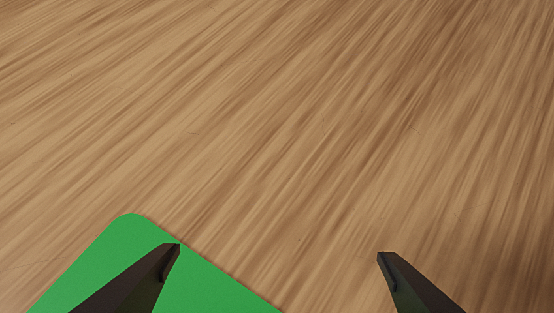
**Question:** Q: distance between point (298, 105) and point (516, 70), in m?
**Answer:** 0.269 m

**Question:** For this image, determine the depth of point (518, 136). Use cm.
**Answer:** 34.5 cm

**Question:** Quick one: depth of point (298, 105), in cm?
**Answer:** 33.0 cm

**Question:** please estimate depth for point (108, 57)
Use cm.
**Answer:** 33.0 cm

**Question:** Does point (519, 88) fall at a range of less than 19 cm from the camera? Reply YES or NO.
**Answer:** NO

